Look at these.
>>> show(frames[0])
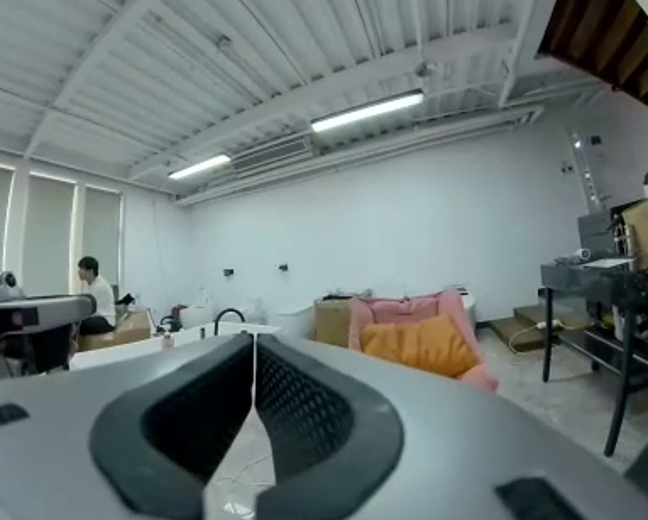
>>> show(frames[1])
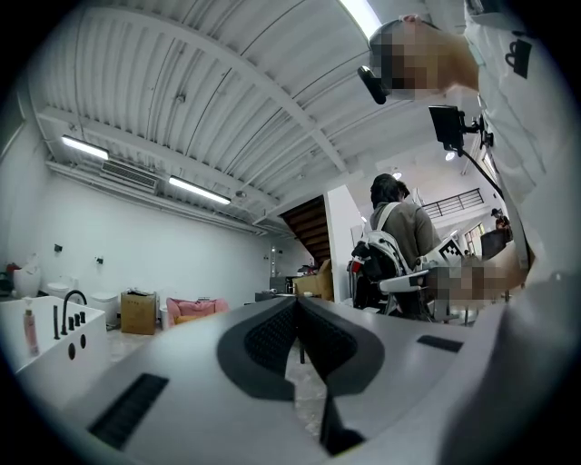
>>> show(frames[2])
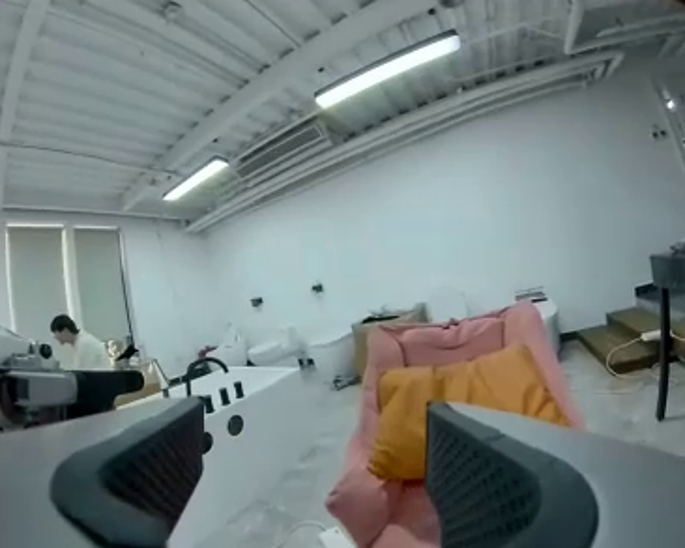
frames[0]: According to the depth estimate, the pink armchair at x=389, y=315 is 5.0 ft from the camera.
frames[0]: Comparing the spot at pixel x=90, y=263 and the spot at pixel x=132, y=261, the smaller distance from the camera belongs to the spot at pixel x=90, y=263.
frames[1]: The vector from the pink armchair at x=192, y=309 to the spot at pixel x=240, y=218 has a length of 10.6 ft.
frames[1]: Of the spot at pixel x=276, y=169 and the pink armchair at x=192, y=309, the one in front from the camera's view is the pink armchair at x=192, y=309.
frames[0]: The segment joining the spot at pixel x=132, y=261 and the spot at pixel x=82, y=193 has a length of 4.7 ft.
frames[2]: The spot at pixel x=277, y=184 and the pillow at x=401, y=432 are 11.0 ft apart.
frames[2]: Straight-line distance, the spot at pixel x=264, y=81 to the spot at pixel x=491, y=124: 7.8 ft.
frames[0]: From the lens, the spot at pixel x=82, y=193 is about 8.9 ft away.
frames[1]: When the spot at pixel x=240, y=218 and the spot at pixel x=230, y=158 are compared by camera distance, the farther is the spot at pixel x=240, y=218.
